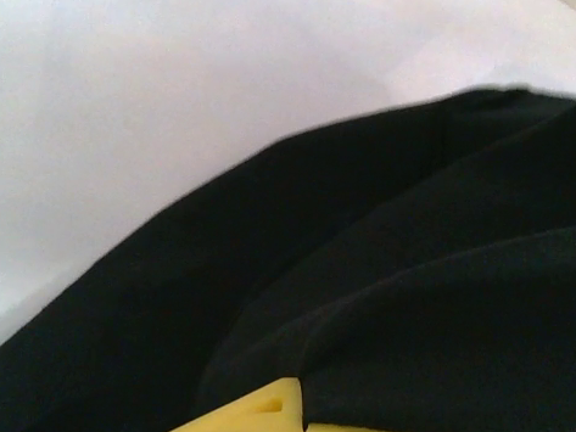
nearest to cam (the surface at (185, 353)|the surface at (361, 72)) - the surface at (185, 353)
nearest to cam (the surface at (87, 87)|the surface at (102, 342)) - the surface at (102, 342)
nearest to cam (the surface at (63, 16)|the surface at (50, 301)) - the surface at (50, 301)
